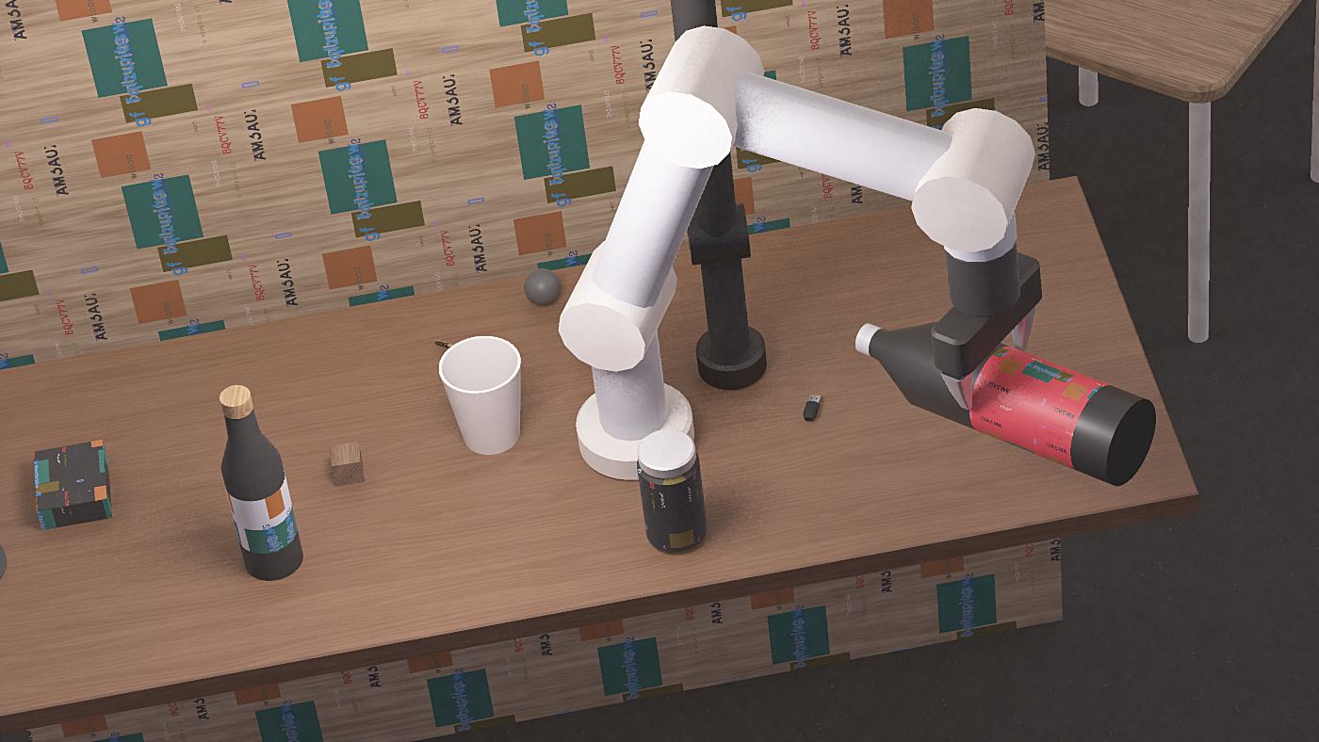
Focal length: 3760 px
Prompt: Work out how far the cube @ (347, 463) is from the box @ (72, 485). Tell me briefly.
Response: Just about 0.29 metres.

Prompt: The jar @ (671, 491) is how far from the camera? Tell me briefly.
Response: It's roughly 3.69 metres from the lens.

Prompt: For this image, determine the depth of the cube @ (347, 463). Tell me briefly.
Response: The depth is 3.85 metres.

